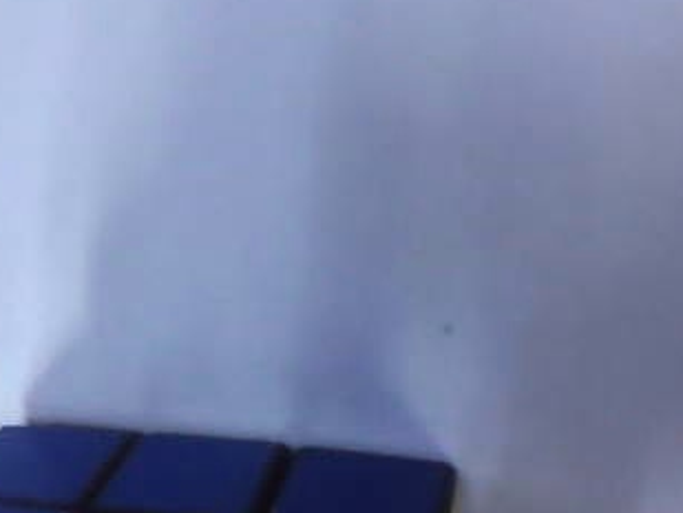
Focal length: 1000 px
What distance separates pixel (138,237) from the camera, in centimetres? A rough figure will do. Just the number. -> 12
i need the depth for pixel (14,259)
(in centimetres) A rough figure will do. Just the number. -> 13
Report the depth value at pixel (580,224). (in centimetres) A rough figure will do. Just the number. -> 11
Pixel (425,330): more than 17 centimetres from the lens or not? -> No.
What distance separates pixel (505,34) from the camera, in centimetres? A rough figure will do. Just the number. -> 10
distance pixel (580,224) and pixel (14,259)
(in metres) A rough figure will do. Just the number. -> 0.07
